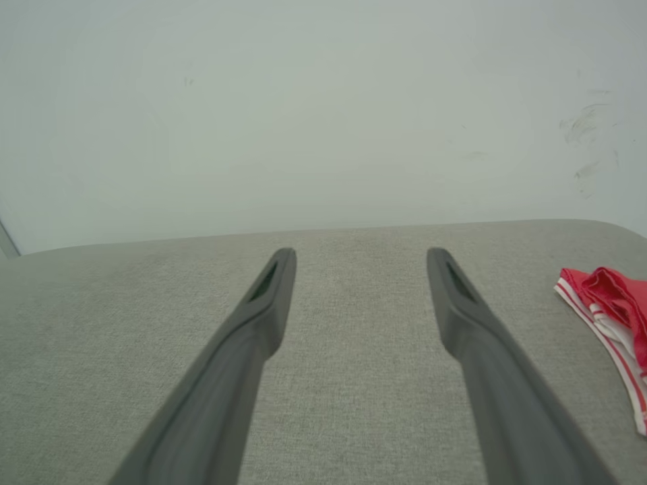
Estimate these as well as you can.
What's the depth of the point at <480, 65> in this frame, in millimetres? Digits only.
542
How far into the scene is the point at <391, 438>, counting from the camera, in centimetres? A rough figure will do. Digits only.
22
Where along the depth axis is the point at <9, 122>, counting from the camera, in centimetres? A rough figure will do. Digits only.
79
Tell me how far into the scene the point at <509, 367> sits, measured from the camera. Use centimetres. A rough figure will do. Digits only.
7
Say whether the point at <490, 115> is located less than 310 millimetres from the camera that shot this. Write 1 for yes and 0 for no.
0
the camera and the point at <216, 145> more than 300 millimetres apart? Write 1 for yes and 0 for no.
1
